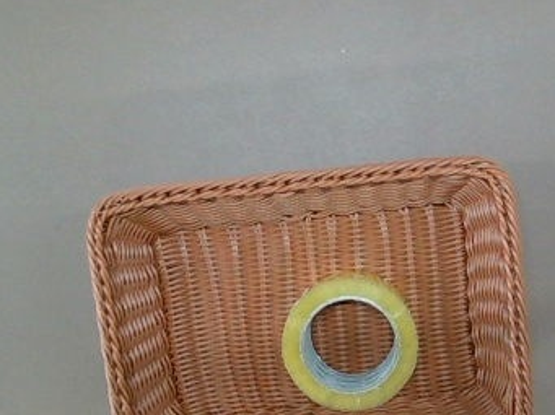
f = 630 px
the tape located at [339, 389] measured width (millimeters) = 109
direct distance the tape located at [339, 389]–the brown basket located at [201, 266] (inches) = 6.5
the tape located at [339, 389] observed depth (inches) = 20.5
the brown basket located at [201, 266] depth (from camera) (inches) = 22.1
